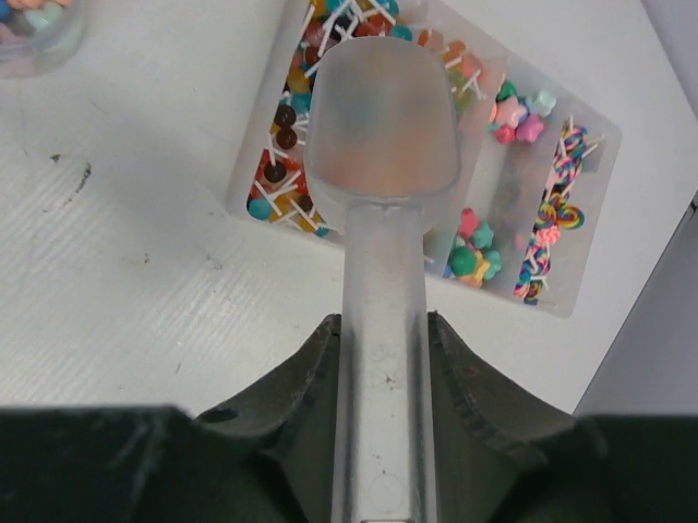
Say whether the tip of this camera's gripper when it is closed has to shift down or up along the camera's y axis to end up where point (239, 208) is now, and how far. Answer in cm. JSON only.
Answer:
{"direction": "up", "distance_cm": 5.4}

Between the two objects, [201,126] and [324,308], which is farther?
[324,308]

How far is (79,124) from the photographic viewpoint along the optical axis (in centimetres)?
27.6

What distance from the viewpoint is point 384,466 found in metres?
0.11

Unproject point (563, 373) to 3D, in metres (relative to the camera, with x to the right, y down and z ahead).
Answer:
(0.228, 0.119, 0.480)

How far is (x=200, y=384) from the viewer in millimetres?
321

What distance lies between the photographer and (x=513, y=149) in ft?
1.32

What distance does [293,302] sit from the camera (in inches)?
13.48

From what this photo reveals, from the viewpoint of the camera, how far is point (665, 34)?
47.3 cm

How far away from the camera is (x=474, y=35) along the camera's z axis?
321mm

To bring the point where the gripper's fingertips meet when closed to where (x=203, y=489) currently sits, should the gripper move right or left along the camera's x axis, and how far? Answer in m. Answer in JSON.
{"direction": "left", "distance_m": 0.025}

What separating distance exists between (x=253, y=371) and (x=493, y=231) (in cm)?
22.6

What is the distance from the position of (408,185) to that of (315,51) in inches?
6.60

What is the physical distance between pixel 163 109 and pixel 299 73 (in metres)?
0.09

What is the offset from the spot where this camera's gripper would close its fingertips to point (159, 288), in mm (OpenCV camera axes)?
(-129, -2, 155)

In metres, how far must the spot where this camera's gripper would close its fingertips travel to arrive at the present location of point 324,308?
0.21

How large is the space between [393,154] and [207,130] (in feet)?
0.62

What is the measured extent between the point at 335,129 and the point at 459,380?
0.343 ft

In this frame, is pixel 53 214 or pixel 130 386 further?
pixel 130 386

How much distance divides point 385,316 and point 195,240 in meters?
0.21

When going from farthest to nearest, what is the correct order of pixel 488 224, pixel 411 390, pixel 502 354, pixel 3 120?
pixel 502 354 → pixel 488 224 → pixel 3 120 → pixel 411 390

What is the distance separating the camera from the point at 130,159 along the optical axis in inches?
11.36

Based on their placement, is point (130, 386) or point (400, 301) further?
point (130, 386)

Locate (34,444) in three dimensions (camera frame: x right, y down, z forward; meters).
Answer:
(-0.022, 0.013, 0.034)

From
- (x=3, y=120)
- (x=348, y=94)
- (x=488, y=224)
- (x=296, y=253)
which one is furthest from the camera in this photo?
(x=488, y=224)

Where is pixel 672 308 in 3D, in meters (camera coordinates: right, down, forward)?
(0.386, 0.057, 0.527)

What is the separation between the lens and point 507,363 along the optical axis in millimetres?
442
